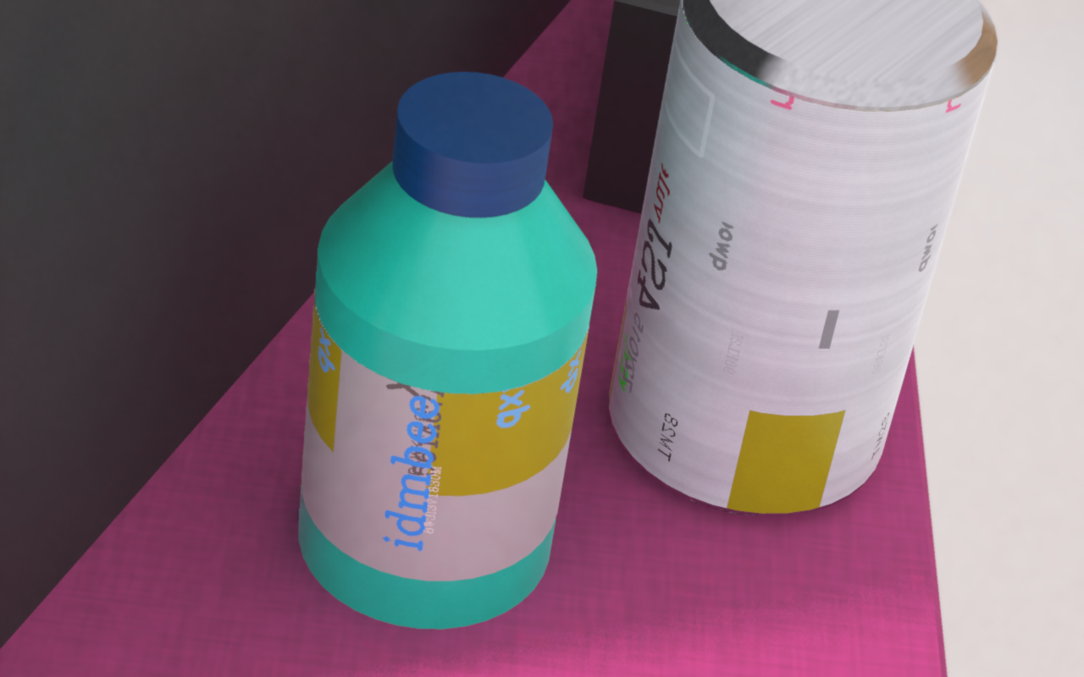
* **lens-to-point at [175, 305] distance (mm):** 513
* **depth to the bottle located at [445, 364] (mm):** 461
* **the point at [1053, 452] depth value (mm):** 1888
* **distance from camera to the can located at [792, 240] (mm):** 491
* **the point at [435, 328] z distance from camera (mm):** 458
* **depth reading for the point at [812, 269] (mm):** 495
